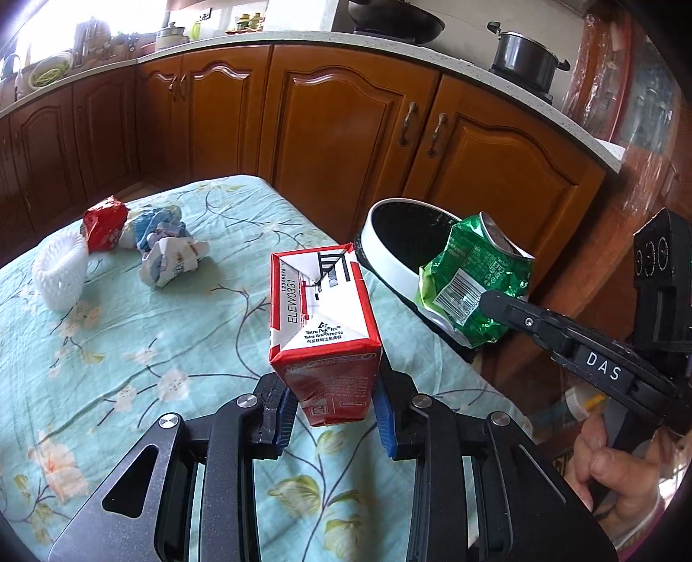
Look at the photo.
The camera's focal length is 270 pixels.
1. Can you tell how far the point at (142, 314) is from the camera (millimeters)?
About 187mm.
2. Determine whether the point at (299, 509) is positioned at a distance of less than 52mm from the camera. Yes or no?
No.
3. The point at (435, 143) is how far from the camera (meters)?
About 0.508m.
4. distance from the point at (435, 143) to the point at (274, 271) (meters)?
About 0.576m.
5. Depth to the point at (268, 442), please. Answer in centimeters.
About 6.6cm.
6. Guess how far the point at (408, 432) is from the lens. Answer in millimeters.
About 69mm.
